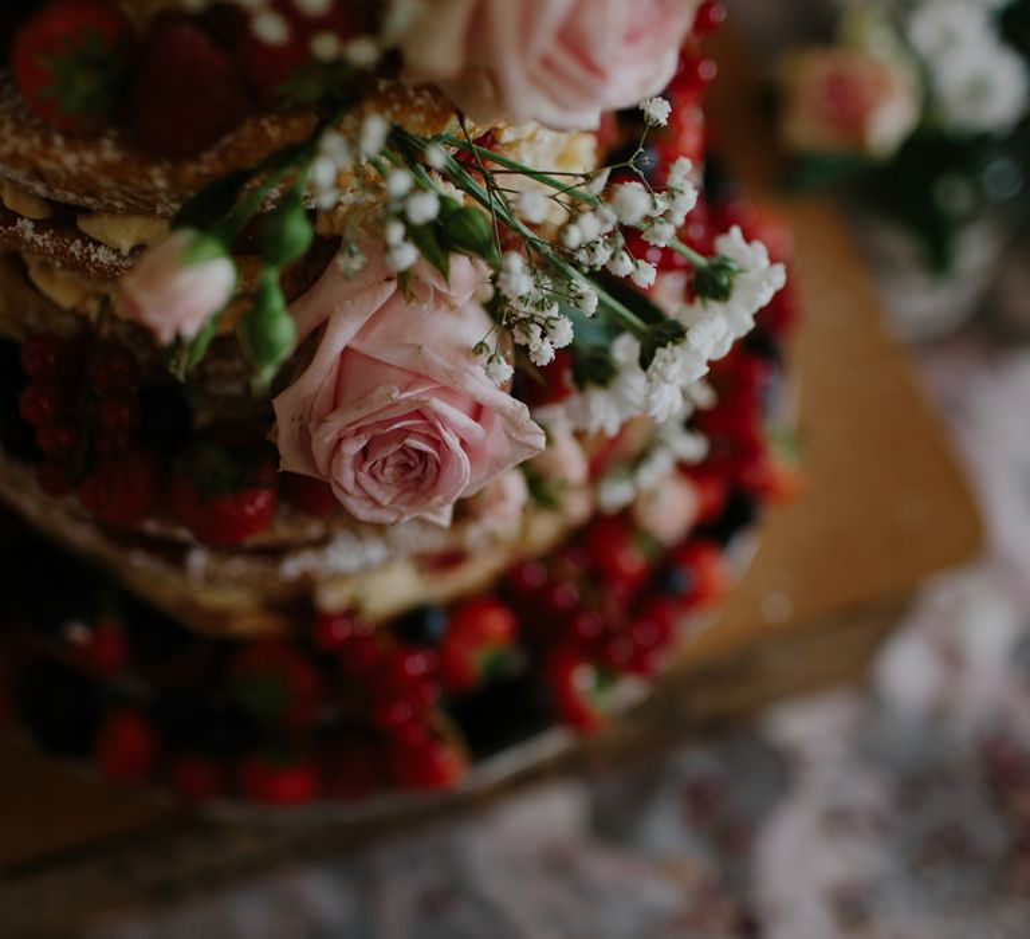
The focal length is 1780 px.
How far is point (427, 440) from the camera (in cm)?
37.7
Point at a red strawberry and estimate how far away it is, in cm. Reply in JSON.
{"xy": [183, 90], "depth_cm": 35.7}
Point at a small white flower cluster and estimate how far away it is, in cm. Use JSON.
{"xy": [684, 356], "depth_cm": 39.1}
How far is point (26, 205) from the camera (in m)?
0.41
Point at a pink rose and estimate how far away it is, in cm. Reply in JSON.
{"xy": [400, 395], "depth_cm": 37.3}
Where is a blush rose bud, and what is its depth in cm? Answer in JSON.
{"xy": [179, 286], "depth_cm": 33.0}
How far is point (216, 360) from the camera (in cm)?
45.0
